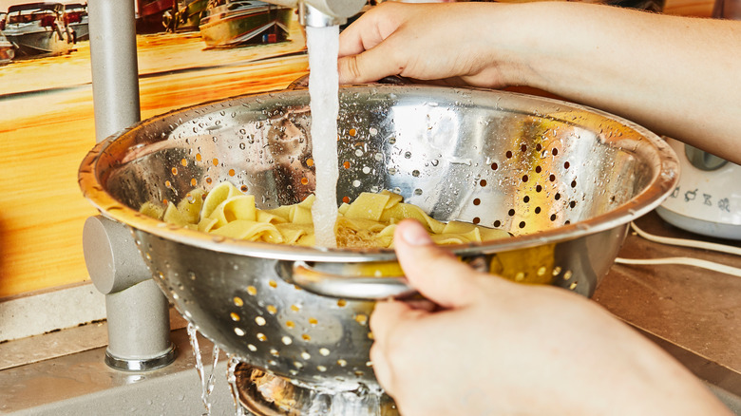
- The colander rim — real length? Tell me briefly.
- around 24.6 cm
